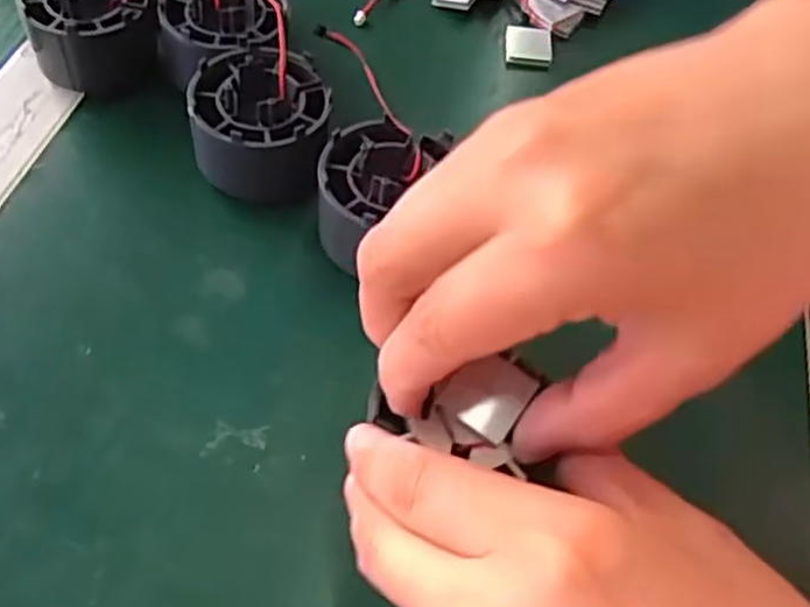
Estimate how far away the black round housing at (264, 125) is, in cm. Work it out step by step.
Edges: (258, 48), (258, 206)
Real size ≈ 6.0 cm
Size in the image = 206 − 48 = 158 px
Focal length ≈ 790 px
Distance from the camera = focal length × real size ÷ size in the image = 790 × 6.0 ÷ 158 = 30.0 cm
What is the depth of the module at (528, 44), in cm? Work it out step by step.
Edges: (504, 47), (552, 47)
Real size ≈ 2.2 cm
Size in the image = 552 − 504 = 48 px
Distance from the camera = focal length × real size ÷ size in the image = 790 × 2.2 ÷ 48 = 36.2 cm
